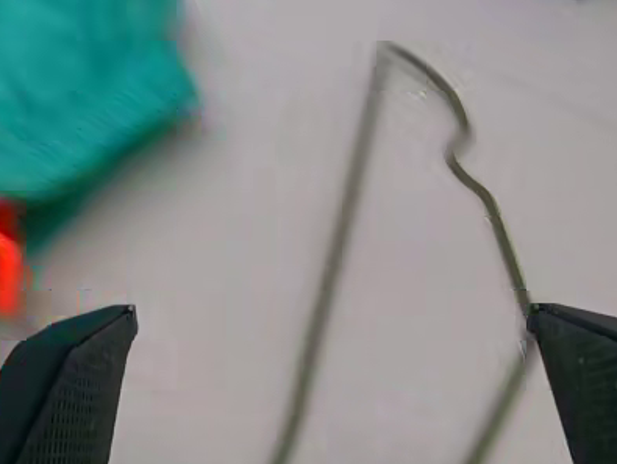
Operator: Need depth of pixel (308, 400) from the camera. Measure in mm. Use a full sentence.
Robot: As far as I can tell, pixel (308, 400) is 193 millimetres from the camera.
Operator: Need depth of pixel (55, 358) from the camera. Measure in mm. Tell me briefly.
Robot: The camera is separated from pixel (55, 358) by 72 millimetres.
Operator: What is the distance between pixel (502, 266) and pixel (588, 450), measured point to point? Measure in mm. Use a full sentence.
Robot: Measured in 3D, the distance from pixel (502, 266) to pixel (588, 450) is 174 millimetres.
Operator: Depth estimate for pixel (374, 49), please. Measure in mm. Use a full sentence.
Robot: In this image, the depth of pixel (374, 49) is roughly 327 millimetres.
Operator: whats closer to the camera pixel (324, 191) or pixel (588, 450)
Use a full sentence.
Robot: Of the two, pixel (324, 191) and pixel (588, 450), the one nearest the camera is pixel (588, 450).
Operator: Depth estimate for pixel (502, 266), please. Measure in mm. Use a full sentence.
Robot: As far as I can tell, pixel (502, 266) is 257 millimetres from the camera.
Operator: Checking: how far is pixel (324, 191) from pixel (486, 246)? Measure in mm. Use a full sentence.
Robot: Measured in 3D, the distance from pixel (324, 191) to pixel (486, 246) is 72 millimetres.
